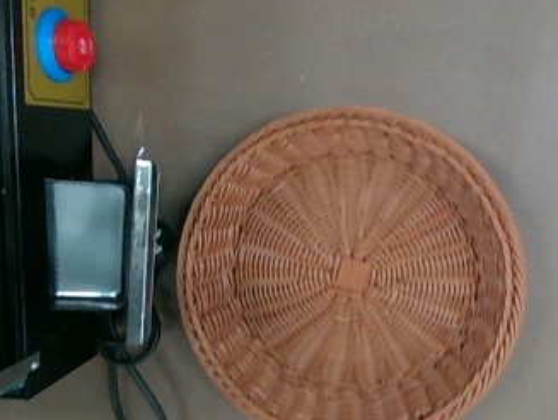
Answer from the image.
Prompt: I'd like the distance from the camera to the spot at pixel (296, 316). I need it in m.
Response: Its depth is about 0.604 m.

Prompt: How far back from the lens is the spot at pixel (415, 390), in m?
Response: About 0.574 m from the camera.

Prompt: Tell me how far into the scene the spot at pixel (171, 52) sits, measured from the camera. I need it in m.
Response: It's roughly 0.617 m from the lens.

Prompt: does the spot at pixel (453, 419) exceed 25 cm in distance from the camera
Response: yep

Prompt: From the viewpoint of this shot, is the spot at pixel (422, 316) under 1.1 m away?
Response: yep

